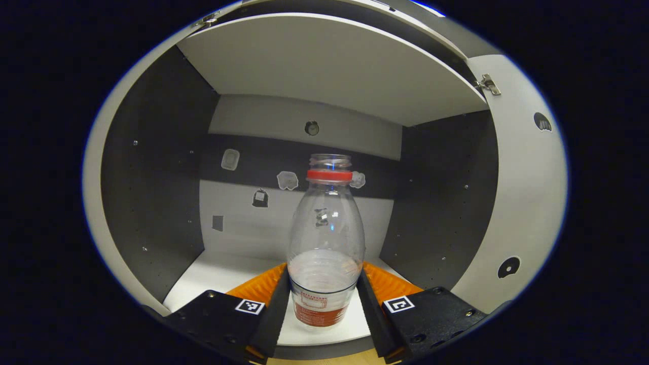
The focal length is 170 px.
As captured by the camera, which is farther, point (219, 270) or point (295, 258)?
point (219, 270)

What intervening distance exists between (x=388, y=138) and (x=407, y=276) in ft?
1.317

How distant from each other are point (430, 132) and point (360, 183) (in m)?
0.222

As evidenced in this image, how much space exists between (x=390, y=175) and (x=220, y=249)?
1.610ft

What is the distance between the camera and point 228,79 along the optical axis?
0.208 metres

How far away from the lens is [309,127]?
0.332 m

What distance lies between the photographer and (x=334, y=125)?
345 millimetres

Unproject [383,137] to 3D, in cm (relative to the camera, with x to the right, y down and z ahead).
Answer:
(15.3, -13.9, 37.7)

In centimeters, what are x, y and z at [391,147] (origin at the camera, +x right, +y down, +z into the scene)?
(17.6, -11.1, 38.7)

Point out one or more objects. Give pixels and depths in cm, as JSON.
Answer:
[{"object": "shelf", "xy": [202, 274], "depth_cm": 21.7}, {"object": "upright bottle", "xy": [326, 238], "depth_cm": 9.8}]

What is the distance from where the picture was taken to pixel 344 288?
0.100 metres

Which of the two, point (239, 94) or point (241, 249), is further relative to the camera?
point (241, 249)

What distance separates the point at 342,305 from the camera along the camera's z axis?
10.7 cm

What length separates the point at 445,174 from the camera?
0.253m

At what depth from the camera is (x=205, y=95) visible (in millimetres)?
208

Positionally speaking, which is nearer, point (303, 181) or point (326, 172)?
point (326, 172)

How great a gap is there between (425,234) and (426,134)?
0.261 metres

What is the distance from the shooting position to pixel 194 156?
0.248 meters
